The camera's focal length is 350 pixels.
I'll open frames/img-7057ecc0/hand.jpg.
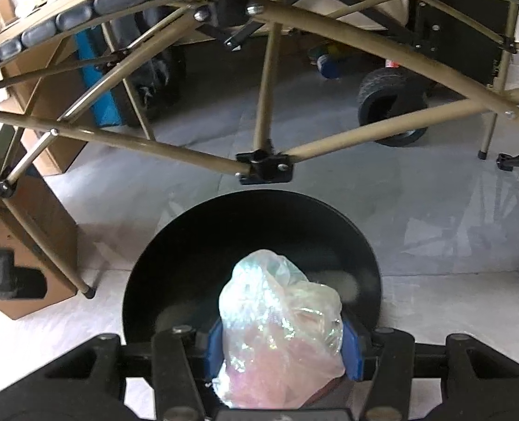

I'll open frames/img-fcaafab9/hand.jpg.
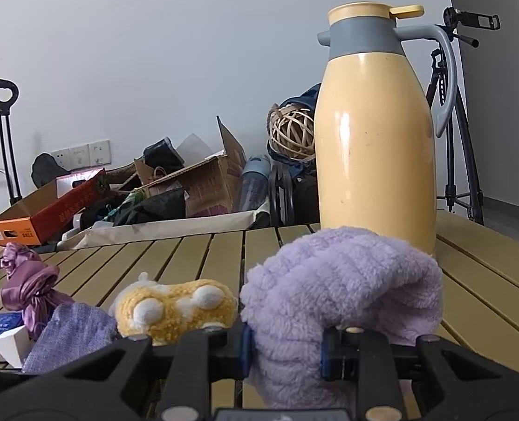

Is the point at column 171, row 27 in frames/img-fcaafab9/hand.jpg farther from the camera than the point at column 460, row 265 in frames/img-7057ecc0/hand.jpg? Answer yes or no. yes
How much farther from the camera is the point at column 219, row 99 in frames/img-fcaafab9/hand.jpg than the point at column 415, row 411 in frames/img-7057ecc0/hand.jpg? 77.3 cm
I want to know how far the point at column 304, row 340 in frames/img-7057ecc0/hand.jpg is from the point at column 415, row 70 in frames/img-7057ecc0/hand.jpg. roughly 18.9 cm
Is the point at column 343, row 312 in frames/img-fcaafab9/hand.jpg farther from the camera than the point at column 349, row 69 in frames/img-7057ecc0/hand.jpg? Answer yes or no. no
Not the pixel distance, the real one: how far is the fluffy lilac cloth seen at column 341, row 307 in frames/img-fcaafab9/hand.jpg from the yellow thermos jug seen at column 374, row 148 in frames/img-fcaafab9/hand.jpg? roughly 26.1 cm
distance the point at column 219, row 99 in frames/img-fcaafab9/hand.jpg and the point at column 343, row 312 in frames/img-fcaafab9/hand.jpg roughly 115.7 cm
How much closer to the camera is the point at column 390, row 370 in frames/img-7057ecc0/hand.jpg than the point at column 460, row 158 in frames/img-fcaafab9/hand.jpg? 113.6 cm
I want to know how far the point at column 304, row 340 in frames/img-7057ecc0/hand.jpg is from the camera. roughly 10.4 cm
